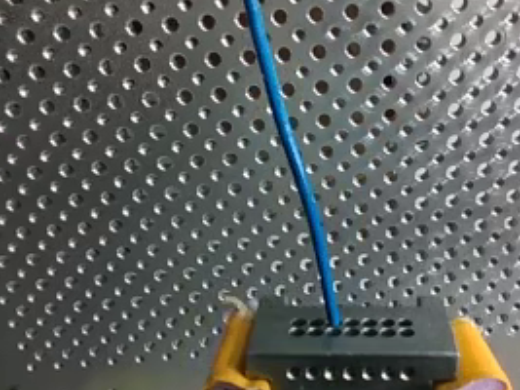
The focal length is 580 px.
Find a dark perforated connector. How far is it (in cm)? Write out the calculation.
Location: (353, 330)
Endpoints: (248, 347), (454, 347)
Span in pixels = 454 - 248 = 206 px
True span: about 4.0 cm
Depth = focal length * true span / span in pixels = 580 * 4.0 / 206 = 11.3 cm
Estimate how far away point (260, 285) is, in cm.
41.0
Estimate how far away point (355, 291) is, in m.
0.416
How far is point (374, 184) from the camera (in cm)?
37.7
